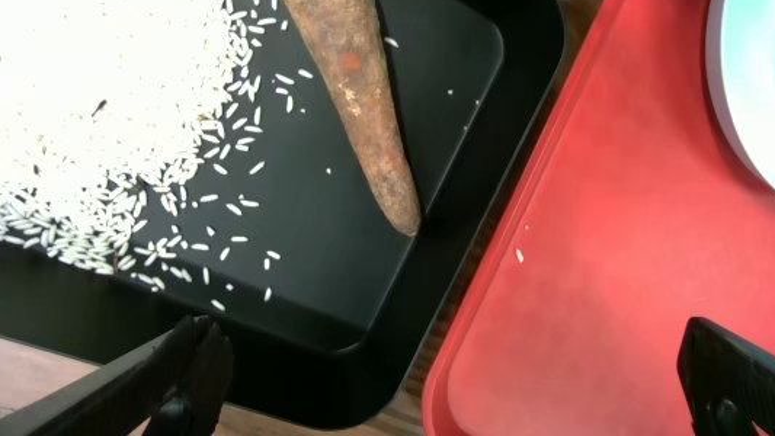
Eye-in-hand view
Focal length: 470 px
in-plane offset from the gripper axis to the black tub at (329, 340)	left: 5.5 cm, then down: 8.6 cm
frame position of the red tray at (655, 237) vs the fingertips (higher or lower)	higher
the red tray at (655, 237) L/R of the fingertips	right
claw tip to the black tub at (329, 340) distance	13.2 cm
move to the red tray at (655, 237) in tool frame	right: 10.5 cm, then down: 6.4 cm, then forward: 13.5 cm
